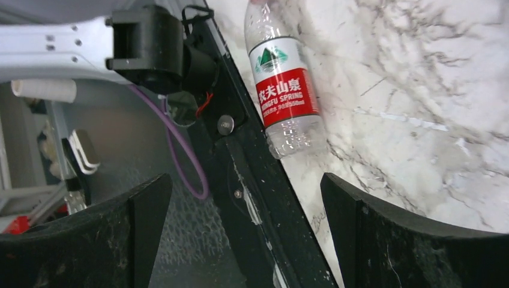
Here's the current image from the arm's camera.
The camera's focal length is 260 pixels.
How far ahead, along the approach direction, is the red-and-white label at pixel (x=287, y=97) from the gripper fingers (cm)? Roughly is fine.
13
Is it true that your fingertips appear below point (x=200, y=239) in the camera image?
no
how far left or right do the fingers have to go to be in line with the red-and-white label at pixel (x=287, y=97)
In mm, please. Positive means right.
+40
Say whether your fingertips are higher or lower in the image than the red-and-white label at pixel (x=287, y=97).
lower
